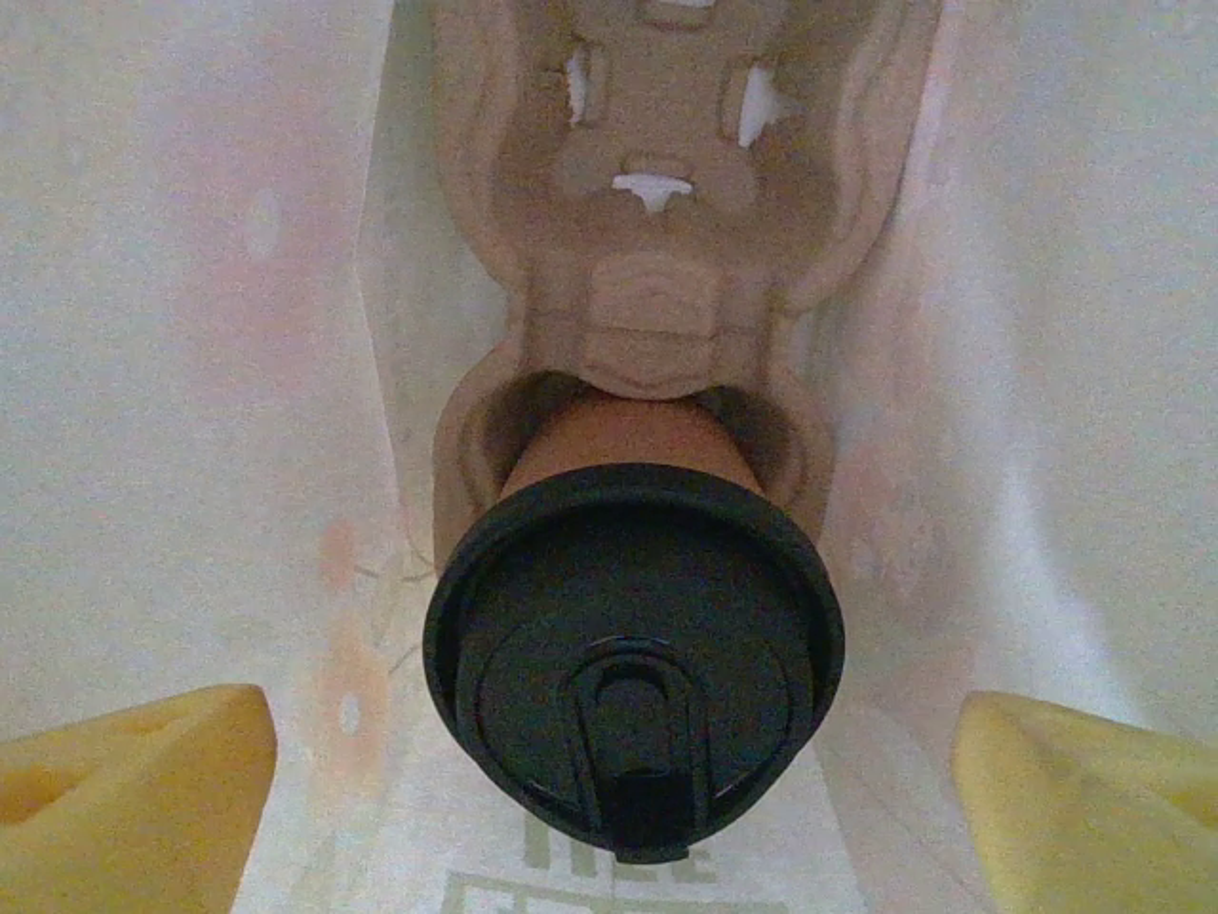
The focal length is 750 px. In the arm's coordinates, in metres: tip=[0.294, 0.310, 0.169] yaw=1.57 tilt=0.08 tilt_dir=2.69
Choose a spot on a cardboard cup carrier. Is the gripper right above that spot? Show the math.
Cardboard cup carrier: pixel (657, 286)
Spot straight below the gripper: (605, 539)
Gap right in the image ≈ 0.014 m
Gap up in the image ≈ 0.036 m
Image right, in the arm's axes = (cos(yaw), sin(yaw)) = (cos(1.57), sin(1.57)) = (0.001, 1.000)
Image up, in the arm's axes = (-sin(yaw), cos(yaw)) = (-1.000, 0.001)
Move = gap right × image right + gap up × image up = 0.014 × (0.001, 1.000) + 0.036 × (-1.000, 0.001) = (-0.036, 0.014) m
Target = tip + move = (0.294, 0.310) + (-0.036, 0.014) = (0.258, 0.324) m
Length of the move = √((-0.036)² + 0.014²) = 0.039 m
Lined up (within 0.02 m)? 0.039 ≥ 0.02, so no
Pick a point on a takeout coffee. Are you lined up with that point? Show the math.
Takeout coffee: pixel (628, 435)
Spot straight below the gripper: (605, 539)
Gap right in the image ≈ 0.006 m
Gap up in the image ≈ 0.009 m
Image right, in the arm's axes = (cos(yaw), sin(yaw)) = (cos(1.57), sin(1.57)) = (0.001, 1.000)
Image up, in the arm's axes = (-sin(yaw), cos(yaw)) = (-1.000, 0.001)
Move = gap right × image right + gap up × image up = 0.006 × (0.001, 1.000) + 0.009 × (-1.000, 0.001) = (-0.009, 0.006) m
Target = tip + move = (0.294, 0.310) + (-0.009, 0.006) = (0.285, 0.316) m
Length of the move = √((-0.009)² + 0.006²) = 0.011 m
Lined up (within 0.02 m)? 0.011 < 0.02, so yes
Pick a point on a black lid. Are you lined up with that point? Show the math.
Black lid: pixel (634, 648)
Spot straight below the gripper: (605, 539)
Gap right in the image ≈ 0.005 m
Gap up in the image ≈ -0.017 m
Image right, in the arm's axes = (cos(yaw), sin(yaw)) = (cos(1.57), sin(1.57)) = (0.001, 1.000)
Image up, in the arm's axes = (-sin(yaw), cos(yaw)) = (-1.000, 0.001)
Move = gap right × image right + gap up × image up = 0.005 × (0.001, 1.000) + (-0.017) × (-1.000, 0.001) = (0.017, 0.005) m
Target = tip + move = (0.294, 0.310) + (0.017, 0.005) = (0.311, 0.315) m
Length of the move = √(0.017² + 0.005²) = 0.018 m
Lined up (within 0.02 m)? 0.018 < 0.02, so yes
